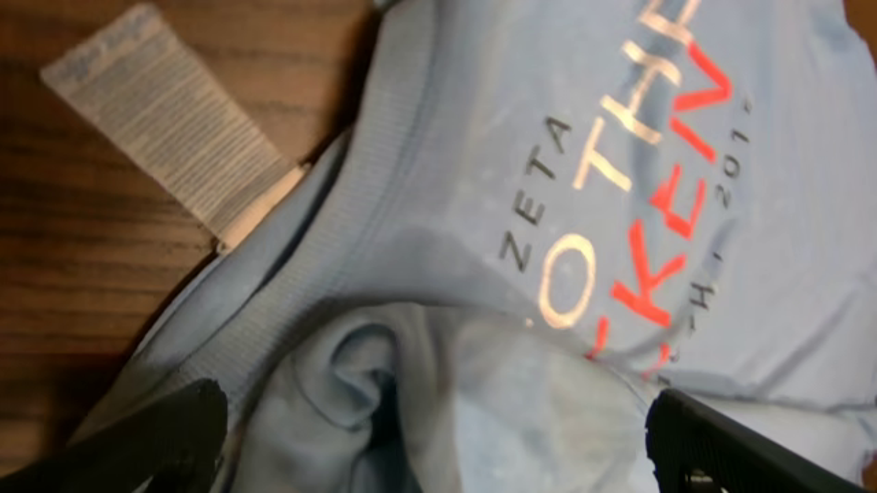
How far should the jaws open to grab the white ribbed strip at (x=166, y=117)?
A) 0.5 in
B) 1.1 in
B
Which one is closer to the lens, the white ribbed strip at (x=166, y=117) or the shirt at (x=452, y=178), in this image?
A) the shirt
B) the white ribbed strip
B
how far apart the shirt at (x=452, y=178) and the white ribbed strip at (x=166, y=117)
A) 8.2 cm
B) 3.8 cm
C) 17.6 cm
A
